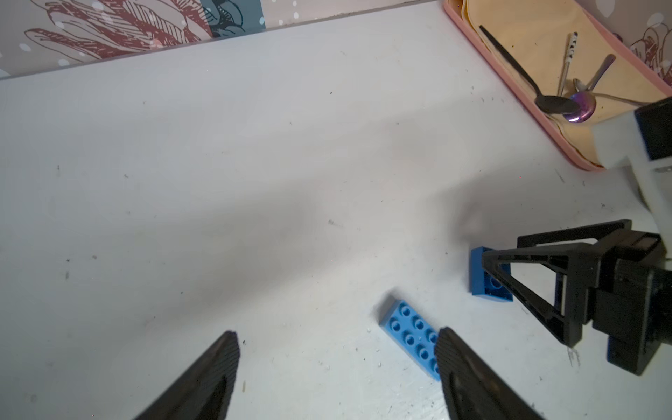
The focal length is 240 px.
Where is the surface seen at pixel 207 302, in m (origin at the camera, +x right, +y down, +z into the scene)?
(-0.123, 0.088, 0.229)

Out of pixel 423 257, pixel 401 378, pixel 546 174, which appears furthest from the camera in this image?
pixel 546 174

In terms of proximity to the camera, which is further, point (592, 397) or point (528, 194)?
point (528, 194)

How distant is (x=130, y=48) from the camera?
0.350 metres

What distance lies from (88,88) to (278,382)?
15.88 inches

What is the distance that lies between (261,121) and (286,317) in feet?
0.737

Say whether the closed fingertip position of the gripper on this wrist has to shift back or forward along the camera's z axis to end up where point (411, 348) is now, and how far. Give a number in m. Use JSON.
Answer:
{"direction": "forward", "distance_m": 0.120}

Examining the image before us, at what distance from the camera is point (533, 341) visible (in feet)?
0.801

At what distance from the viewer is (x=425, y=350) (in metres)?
0.212

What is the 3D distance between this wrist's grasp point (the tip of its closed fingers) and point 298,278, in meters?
0.155

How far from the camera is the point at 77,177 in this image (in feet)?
0.853

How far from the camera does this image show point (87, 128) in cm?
28.1

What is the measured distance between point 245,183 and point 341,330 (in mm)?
183

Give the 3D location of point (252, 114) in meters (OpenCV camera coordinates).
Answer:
(-0.108, -0.113, 0.311)

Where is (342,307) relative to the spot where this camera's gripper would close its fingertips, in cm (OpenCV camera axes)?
(0.8, 4.6, 14.3)

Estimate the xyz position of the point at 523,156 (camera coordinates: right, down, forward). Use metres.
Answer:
(0.263, -0.064, 0.328)

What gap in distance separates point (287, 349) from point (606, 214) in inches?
16.76

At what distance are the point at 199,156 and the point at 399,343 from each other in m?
0.290

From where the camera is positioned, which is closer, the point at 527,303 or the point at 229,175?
the point at 527,303

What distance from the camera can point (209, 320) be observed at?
8.80 inches

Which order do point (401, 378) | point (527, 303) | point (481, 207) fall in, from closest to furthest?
1. point (527, 303)
2. point (401, 378)
3. point (481, 207)

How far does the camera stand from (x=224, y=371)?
0.084 meters

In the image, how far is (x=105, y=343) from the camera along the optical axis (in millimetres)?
210

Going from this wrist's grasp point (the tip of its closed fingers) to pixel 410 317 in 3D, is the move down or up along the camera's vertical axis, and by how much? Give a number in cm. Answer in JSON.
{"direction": "down", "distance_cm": 4.9}

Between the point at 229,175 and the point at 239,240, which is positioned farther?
the point at 229,175

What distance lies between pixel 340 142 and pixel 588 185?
344mm

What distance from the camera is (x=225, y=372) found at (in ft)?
0.278
